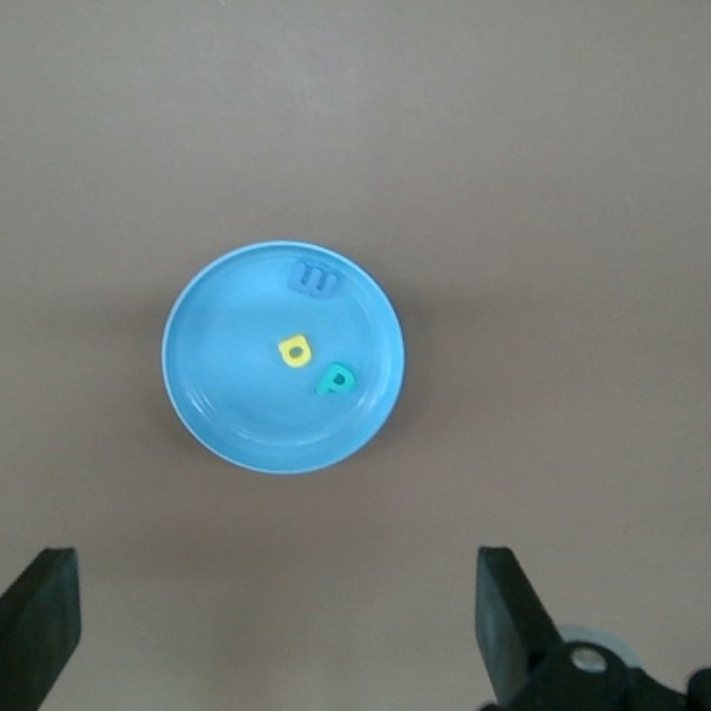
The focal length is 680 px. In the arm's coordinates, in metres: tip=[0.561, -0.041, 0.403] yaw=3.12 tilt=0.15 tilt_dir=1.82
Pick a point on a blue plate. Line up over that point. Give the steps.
Blue plate: pixel (284, 359)
Going straight down, the gripper lands at: (290, 271)
Offset right in the picture ≈ -0.007 m
Offset up in the picture ≈ -0.075 m
Picture right, in the arm's axes = (cos(yaw), sin(yaw)) = (cos(3.12), sin(3.12)) = (-1.000, 0.022)
Picture up, in the arm's axes = (-sin(yaw), cos(yaw)) = (-0.022, -1.000)
Move = offset right · picture right + offset up · picture up = -0.007 · (-1.000, 0.022) + (-0.075) · (-0.022, -1.000) = (0.009, 0.075) m
New position = tip + move = (0.561, -0.041) + (0.009, 0.075) = (0.570, 0.034) m
Distance to move = √(0.009² + 0.075²) = 0.076 m
Lined up already (within 0.02 m)? 0.076 ≥ 0.02, so no
